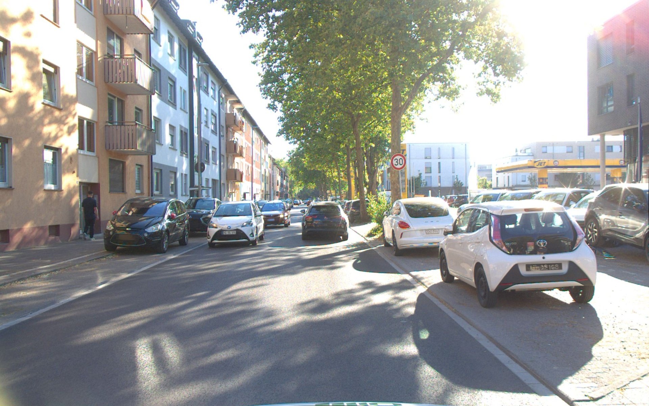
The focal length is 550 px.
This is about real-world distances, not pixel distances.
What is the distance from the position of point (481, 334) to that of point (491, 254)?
1.50 m

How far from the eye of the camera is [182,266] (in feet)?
46.5

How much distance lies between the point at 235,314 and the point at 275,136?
43.1m

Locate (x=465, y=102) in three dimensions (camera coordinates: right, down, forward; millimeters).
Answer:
(7626, -5224, 30734)

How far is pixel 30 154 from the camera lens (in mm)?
17429

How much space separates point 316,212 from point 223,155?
35538 millimetres

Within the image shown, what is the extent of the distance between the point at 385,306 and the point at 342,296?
111cm

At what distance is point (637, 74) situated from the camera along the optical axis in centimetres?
3453

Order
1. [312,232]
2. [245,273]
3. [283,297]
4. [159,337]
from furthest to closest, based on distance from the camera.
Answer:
[312,232] > [245,273] > [283,297] > [159,337]

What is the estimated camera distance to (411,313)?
311 inches

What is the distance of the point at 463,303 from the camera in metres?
8.51

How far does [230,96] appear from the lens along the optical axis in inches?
2364

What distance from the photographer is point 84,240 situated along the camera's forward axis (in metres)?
20.4

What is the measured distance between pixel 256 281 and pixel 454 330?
4951mm

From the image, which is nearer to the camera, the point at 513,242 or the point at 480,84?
the point at 513,242

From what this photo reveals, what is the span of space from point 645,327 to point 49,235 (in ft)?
60.2

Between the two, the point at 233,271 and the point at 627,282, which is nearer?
the point at 627,282

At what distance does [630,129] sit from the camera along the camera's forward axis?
36548 mm

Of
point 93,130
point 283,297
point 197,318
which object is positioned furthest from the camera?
point 93,130

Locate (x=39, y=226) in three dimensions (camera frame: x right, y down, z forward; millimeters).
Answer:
(-9545, 849, 17939)

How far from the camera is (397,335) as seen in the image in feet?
21.7

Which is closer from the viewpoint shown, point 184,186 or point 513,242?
point 513,242

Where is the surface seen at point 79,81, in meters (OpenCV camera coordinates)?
(-9.89, -4.46, 21.59)
